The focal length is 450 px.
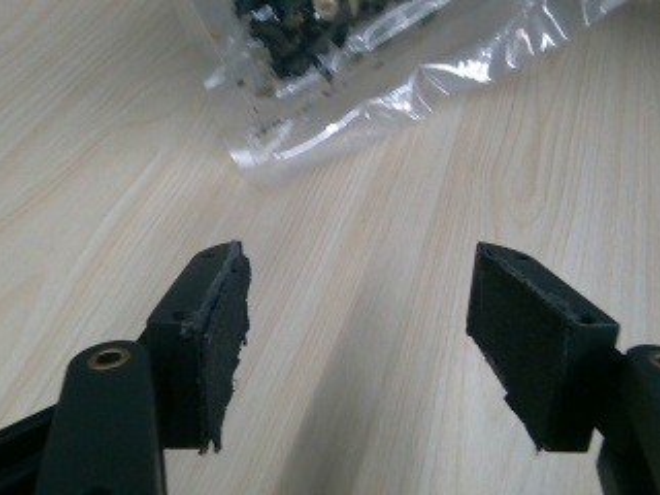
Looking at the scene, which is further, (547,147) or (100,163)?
(547,147)

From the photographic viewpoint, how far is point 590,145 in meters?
0.216

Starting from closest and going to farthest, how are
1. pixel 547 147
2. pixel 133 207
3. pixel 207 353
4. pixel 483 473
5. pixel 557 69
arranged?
pixel 207 353 < pixel 483 473 < pixel 133 207 < pixel 547 147 < pixel 557 69

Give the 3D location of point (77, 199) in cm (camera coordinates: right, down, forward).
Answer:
(-10.5, -2.0, 18.2)

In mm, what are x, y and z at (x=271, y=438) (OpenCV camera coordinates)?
(-19, 60, 140)

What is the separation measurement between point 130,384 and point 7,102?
0.214 meters

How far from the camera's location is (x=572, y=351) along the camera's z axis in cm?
7.1

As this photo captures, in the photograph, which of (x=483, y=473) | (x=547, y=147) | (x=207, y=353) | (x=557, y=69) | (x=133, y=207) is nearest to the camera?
(x=207, y=353)

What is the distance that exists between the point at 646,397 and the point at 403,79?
18.1 centimetres

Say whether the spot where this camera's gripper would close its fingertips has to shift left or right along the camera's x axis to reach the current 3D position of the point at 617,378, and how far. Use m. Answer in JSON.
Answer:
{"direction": "right", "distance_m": 0.038}

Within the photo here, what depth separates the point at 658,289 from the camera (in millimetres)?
177

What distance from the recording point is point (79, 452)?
5.1cm

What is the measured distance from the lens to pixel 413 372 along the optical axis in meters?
0.154

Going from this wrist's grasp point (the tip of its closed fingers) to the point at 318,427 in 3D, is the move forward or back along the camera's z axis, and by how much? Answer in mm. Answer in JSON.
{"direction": "forward", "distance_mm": 30}

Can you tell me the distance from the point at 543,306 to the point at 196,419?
6.1 centimetres

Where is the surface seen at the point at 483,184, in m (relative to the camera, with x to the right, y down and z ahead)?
(0.068, -0.028, 0.199)

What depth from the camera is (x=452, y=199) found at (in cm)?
19.4

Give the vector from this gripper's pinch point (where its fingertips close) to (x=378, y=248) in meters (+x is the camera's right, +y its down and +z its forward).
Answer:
(0.012, -0.006, 0.066)

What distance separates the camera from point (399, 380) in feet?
0.498

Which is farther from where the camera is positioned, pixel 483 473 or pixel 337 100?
pixel 337 100

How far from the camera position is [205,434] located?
74 mm

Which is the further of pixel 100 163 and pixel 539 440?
pixel 100 163

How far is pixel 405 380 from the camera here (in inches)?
5.98

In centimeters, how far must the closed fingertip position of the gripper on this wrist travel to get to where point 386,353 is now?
5.5

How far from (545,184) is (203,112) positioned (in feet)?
0.531

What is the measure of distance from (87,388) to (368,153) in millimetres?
165
